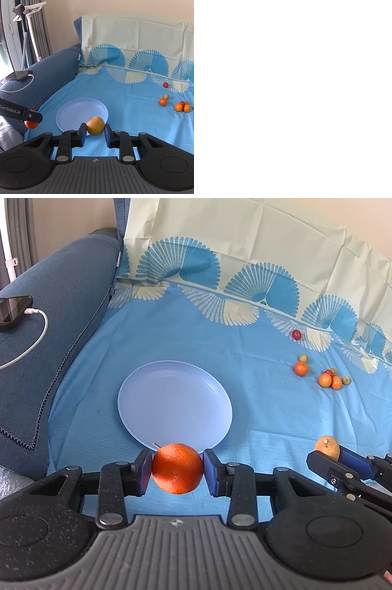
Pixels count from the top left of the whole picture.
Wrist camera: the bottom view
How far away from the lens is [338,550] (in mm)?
40

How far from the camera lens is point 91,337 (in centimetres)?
43.2

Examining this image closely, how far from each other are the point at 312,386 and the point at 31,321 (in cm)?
61.3

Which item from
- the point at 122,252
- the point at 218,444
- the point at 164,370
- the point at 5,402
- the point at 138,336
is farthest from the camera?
the point at 122,252

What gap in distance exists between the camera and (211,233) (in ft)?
1.764

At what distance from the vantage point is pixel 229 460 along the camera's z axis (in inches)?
13.92

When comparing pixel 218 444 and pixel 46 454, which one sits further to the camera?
pixel 218 444

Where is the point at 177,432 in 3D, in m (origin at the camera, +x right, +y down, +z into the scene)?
(-0.030, 0.062, 0.360)

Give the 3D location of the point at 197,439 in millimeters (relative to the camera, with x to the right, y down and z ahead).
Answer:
(3, 74, 359)

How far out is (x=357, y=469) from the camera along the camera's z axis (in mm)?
154

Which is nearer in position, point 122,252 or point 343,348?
point 122,252

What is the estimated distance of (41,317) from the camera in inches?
10.37

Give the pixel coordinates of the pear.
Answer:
(327, 447)

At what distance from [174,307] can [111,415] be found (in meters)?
0.355

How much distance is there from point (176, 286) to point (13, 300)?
46.7cm

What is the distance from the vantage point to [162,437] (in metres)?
0.346

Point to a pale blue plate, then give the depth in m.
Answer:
(152, 409), 0.373 m

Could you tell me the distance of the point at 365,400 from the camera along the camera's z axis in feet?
1.823

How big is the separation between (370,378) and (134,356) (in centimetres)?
80.3
